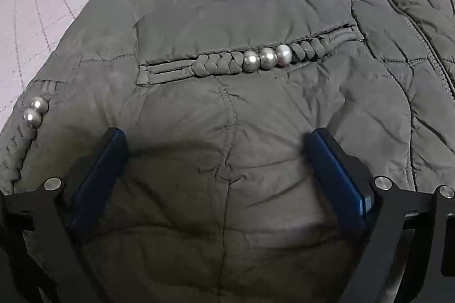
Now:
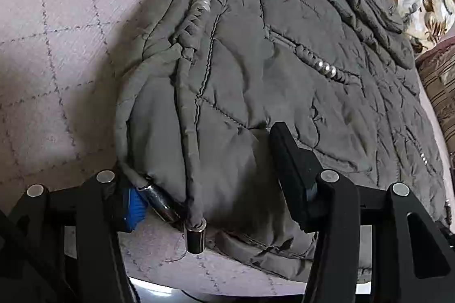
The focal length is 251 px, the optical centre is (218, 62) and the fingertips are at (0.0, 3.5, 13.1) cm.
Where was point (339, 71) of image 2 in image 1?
[298, 45]
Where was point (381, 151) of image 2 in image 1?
[421, 143]
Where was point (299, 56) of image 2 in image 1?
[205, 74]
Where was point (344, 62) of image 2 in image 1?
[310, 22]
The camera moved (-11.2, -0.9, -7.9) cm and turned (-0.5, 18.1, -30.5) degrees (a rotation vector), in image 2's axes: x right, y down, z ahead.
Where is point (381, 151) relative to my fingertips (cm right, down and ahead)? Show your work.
Match in image 1: (421, 143)
Lens distortion: too large to triangulate
Depth by eye ≈ 18.6 cm
Right of the camera ≈ 15.0 cm
Down from the camera ≈ 8.2 cm
Offset = (right, down, depth) − fingertips = (15.0, 8.2, 18.6) − (0.0, 3.5, 13.1) = (15.0, 4.7, 5.5) cm
Would closing now pinch that exact spot? no
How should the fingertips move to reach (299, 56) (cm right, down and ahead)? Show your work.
Match in image 1: (205, 74)
Lens distortion: small
Without the rotation = (205, 74) rotated by (0.5, -18.1, 30.5) degrees = (121, 42)
Shift in x = 121 − 299 = -178 px
Pixels from centre = 121 − 218 = -97 px
Depth = (focal length × move right − pixels from centre × move ahead) ÷ shift = (251 × (-11.2) − (-97) × (-7.9)) ÷ (-178) = (-2811.2 − 766.3) ÷ (-178) = -3577.5 ÷ (-178) = 20.1 cm
Right of the camera ≈ 6.7 cm
Down from the camera ≈ -0.5 cm
Offset = (right, down, depth) − fingertips = (6.7, -0.5, 20.1) − (0.0, 3.5, 13.1) = (6.7, -4.0, 7.0) cm
Would closing now pinch that exact spot? no
